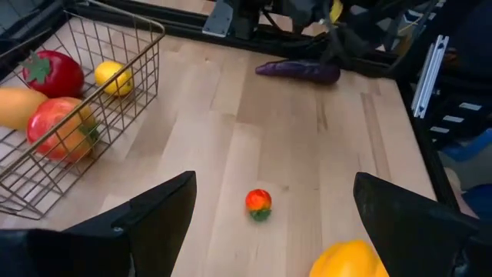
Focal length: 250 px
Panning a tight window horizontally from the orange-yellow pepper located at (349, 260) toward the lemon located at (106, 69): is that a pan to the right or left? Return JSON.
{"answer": "left"}
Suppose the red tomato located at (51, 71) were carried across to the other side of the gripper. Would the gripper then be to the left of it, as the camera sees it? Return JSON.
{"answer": "yes"}
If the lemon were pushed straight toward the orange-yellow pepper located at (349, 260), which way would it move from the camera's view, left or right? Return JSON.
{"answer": "right"}
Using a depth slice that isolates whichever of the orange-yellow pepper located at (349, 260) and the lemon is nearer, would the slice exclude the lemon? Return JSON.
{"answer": "yes"}
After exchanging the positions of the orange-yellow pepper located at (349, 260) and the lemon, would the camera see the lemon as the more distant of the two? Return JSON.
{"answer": "no"}
